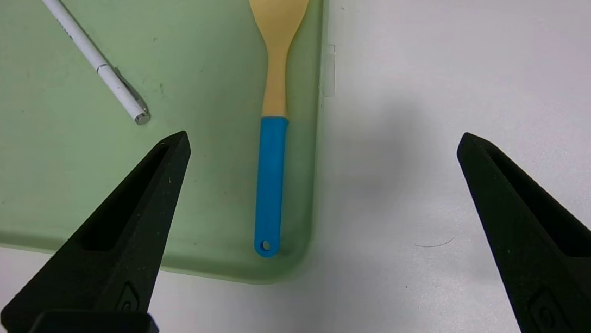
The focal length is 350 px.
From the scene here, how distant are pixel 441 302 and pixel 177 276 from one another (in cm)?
15.9

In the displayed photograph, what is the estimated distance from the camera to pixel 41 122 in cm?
24.9

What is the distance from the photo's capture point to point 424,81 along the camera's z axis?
0.648 ft

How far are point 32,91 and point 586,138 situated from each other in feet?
1.145

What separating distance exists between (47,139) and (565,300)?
0.294 meters

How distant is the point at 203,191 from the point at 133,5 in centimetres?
13.5

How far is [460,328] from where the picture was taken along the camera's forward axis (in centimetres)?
19.2

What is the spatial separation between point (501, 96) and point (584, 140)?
0.150 feet

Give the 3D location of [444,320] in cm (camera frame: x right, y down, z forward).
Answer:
(8.1, 8.4, 19.3)

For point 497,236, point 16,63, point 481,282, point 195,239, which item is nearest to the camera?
point 497,236

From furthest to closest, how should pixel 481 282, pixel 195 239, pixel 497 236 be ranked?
pixel 195 239
pixel 481 282
pixel 497 236

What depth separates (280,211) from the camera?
19.5 cm

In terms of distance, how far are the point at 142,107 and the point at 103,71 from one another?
0.035 m

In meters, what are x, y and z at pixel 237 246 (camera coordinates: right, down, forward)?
(-0.036, 0.049, 0.217)

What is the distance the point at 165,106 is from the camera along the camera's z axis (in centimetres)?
22.8

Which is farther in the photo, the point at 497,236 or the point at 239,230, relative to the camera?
the point at 239,230

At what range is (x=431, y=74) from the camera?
19.7 cm

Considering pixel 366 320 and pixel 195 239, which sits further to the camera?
pixel 195 239

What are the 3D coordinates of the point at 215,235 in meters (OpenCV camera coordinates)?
(-0.050, 0.043, 0.220)

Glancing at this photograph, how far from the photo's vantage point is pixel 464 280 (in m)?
0.192

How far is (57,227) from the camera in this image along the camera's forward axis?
245mm

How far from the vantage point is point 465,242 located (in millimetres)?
192

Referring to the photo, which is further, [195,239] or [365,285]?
[195,239]
